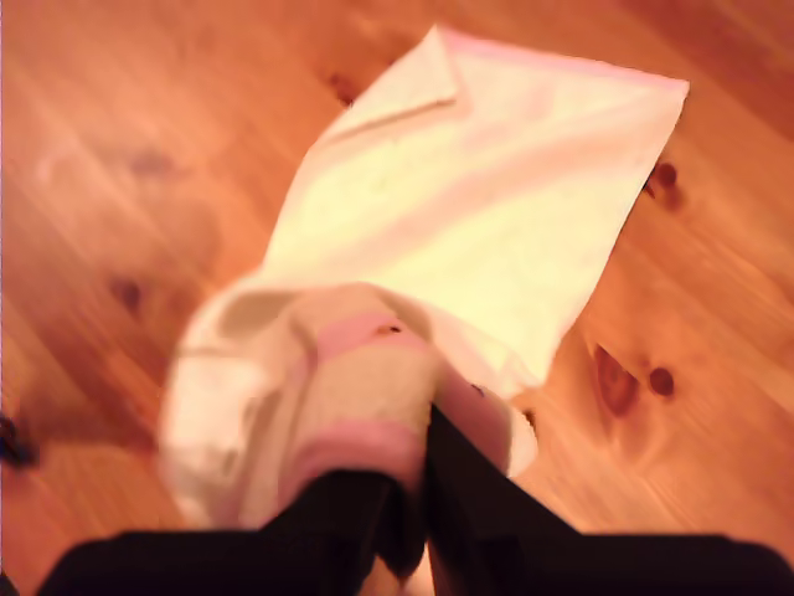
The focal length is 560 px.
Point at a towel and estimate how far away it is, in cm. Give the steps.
Location: (462, 204)
Edge pixels: (275, 232), (553, 351)
Size in the image = √((553 - 275)² + (351 - 232)²) = 302 px
True size ≈ 18.2 cm
Depth = focal length · true size / size in the image = 560 · 18.2 / 302 = 33.7 cm
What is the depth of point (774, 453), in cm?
31.1
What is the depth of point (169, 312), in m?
0.336
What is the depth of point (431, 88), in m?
0.367
